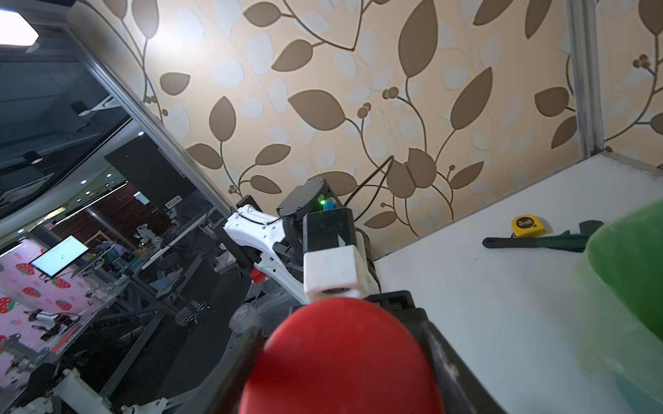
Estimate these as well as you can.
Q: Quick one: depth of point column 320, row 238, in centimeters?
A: 15.4 centimeters.
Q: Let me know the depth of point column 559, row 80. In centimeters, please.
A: 59.3 centimeters.
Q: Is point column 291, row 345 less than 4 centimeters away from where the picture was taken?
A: No.
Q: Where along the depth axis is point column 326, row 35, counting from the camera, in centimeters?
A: 57.7 centimeters.
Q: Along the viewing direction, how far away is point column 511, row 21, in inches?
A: 21.4 inches.
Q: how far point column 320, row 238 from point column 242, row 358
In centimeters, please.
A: 8.3 centimeters.
